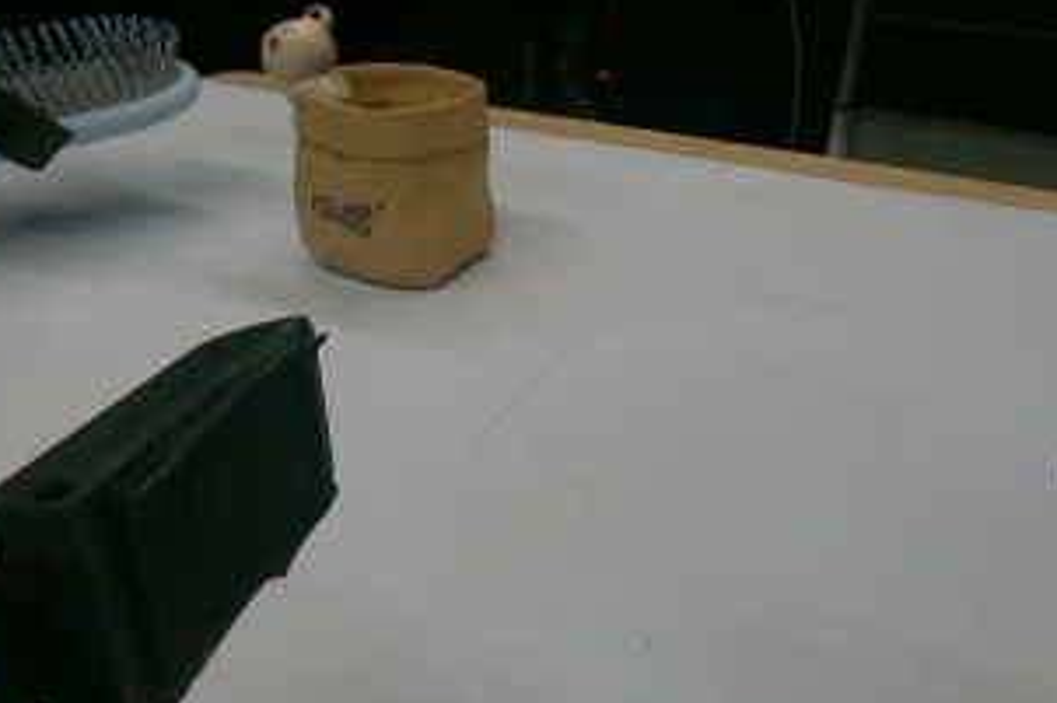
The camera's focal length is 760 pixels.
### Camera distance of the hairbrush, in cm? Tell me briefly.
About 34.7 centimetres from the camera.

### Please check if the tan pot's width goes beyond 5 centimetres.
yes

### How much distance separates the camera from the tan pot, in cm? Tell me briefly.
Estimated at 29.1 centimetres.

